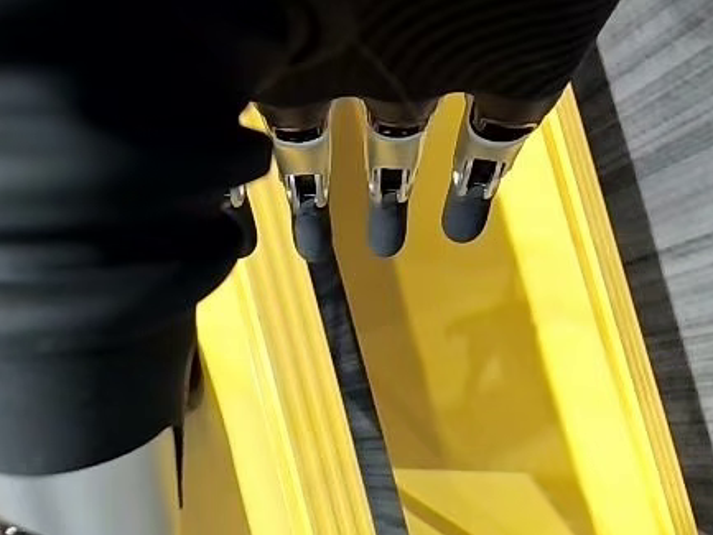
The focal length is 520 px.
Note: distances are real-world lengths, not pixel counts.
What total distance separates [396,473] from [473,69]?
2.774ft

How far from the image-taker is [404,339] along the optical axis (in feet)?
2.503

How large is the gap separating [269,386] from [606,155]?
1.864 feet

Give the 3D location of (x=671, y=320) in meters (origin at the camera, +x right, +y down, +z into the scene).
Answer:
(0.384, 0.066, 0.633)

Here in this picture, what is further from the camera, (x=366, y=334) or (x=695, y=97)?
(x=366, y=334)

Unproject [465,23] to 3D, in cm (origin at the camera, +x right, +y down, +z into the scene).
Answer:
(1.5, -3.4, 7.8)

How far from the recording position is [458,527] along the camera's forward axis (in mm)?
726

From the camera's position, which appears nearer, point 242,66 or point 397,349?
point 242,66

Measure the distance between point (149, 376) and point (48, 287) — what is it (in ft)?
0.052

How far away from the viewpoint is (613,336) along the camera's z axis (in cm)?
48.8

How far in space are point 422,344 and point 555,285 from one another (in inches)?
9.68

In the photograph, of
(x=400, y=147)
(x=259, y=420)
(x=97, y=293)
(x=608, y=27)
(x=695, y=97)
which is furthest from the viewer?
(x=608, y=27)

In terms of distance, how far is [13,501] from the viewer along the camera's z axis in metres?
0.062

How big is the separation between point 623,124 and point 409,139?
0.614 m

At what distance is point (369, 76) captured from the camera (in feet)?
0.297

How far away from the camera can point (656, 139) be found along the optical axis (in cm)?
62.5

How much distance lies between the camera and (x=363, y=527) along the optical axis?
28.8 cm

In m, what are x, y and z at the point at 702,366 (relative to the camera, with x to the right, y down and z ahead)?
(0.411, 0.118, 0.610)

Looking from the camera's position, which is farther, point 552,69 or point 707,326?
point 707,326

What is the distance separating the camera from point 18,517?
6.3 centimetres

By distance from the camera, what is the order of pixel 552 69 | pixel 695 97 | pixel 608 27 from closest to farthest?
1. pixel 552 69
2. pixel 695 97
3. pixel 608 27

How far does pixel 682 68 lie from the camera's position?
596mm

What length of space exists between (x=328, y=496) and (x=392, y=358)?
1.708 feet
